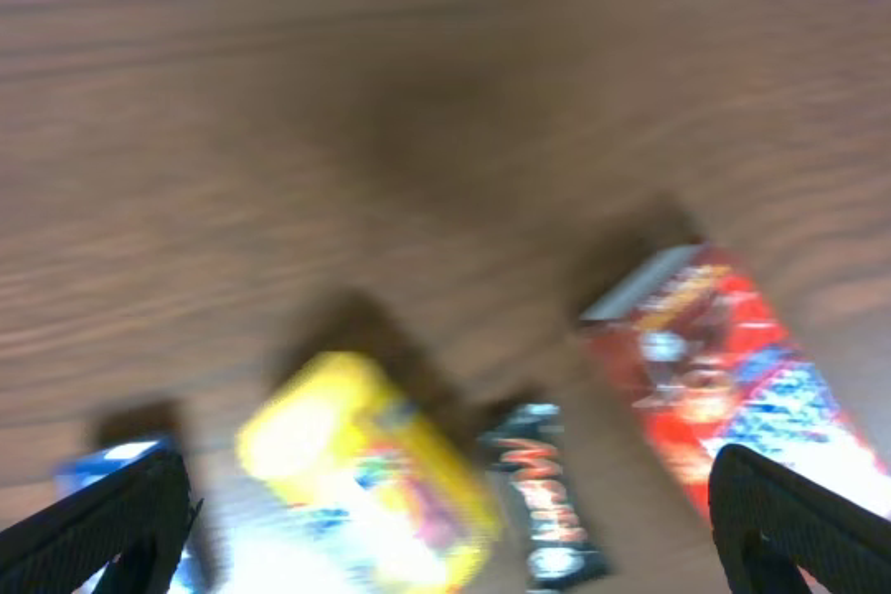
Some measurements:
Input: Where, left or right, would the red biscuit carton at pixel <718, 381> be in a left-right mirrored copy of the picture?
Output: left
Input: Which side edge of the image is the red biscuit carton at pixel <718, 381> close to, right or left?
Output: right
